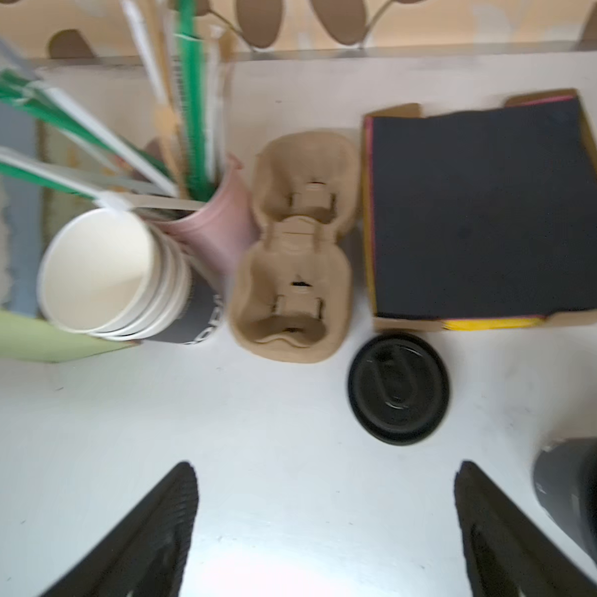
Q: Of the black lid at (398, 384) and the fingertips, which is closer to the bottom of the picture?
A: the fingertips
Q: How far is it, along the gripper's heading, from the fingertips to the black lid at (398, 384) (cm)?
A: 16.0
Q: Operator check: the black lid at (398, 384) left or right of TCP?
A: right
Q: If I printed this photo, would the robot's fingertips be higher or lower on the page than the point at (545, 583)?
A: higher
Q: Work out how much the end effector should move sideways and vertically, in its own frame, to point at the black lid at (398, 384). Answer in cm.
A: right by 6.6 / down by 10.2
